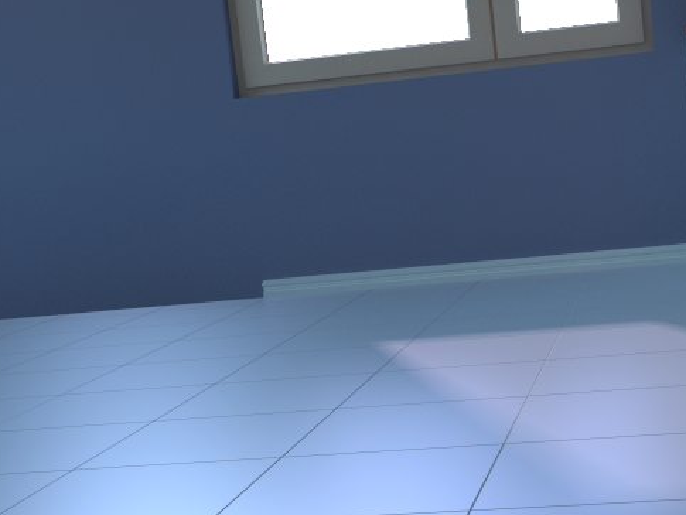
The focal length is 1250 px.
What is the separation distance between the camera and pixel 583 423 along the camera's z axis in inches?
84.0

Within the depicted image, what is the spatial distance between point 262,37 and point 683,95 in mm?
1488

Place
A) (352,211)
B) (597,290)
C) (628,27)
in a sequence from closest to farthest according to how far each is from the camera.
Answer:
(597,290)
(628,27)
(352,211)

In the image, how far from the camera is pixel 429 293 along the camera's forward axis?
4129 millimetres

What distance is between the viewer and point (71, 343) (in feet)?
13.0

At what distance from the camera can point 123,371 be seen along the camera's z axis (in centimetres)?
329

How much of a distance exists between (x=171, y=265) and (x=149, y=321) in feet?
1.41

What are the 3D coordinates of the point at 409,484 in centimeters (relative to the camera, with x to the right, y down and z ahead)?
(10, 35, 190)

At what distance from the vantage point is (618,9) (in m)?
4.16

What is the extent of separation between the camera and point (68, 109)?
4.67 meters

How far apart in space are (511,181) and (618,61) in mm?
541

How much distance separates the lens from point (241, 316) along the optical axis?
4.12 metres

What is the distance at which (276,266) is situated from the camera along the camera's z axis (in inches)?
179

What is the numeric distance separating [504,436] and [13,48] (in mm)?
3143

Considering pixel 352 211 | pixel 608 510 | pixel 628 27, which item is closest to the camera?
pixel 608 510

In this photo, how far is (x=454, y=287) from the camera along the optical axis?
13.8 ft

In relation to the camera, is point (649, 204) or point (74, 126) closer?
point (649, 204)

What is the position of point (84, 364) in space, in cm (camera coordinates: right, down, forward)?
(-70, 29, 349)

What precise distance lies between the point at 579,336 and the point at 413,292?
127 centimetres

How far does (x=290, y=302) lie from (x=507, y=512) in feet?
8.79

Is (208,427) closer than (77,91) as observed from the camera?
Yes

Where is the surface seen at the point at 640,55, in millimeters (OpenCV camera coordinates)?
(987, -672, 4119)
